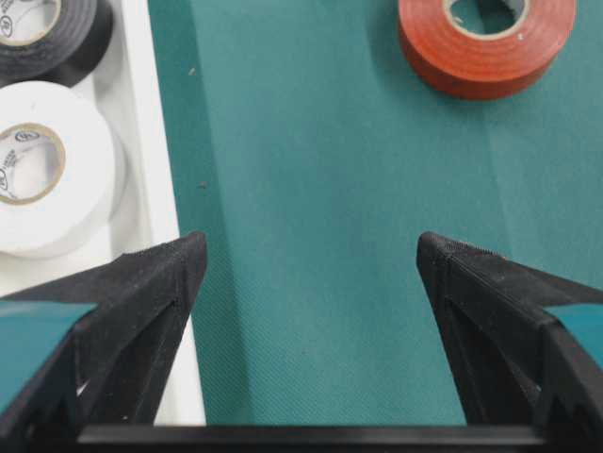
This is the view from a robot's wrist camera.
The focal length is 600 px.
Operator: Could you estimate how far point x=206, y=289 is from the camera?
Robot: 25.6 centimetres
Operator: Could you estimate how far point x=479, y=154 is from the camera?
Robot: 25.8 centimetres
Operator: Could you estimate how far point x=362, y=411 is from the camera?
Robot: 23.9 centimetres
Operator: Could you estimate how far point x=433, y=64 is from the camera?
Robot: 24.8 centimetres
